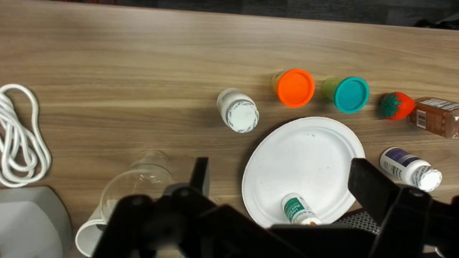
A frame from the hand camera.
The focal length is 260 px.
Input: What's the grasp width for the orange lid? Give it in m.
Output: Looks like 0.052 m.
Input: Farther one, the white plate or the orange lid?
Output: The white plate is more distant.
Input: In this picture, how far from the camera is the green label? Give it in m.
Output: Looks like 0.433 m.
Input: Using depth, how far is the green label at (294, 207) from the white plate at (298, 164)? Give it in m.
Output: My estimate is 0.072 m.
